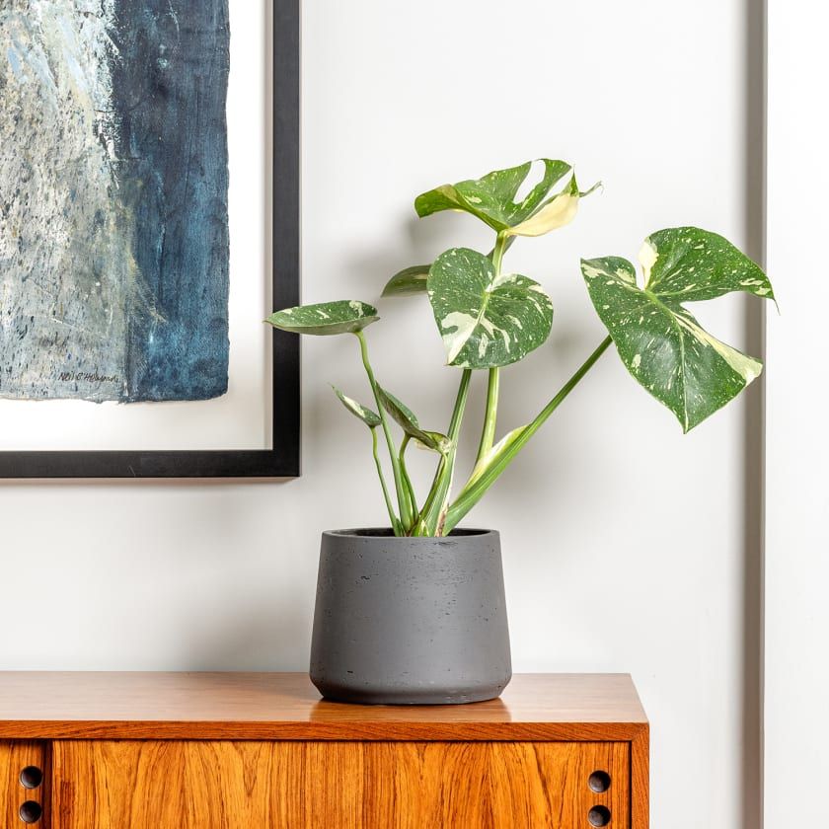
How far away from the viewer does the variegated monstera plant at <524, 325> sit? 1.42 m
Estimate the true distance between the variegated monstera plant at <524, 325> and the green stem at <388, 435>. 0.22 m
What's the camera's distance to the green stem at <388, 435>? 1.55 m
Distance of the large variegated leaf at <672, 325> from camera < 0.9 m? no
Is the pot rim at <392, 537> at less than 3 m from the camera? yes
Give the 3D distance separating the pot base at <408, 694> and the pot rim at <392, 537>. 0.16 m
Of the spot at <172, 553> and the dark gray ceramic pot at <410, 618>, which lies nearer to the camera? the dark gray ceramic pot at <410, 618>
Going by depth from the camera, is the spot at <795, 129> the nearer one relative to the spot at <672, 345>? no
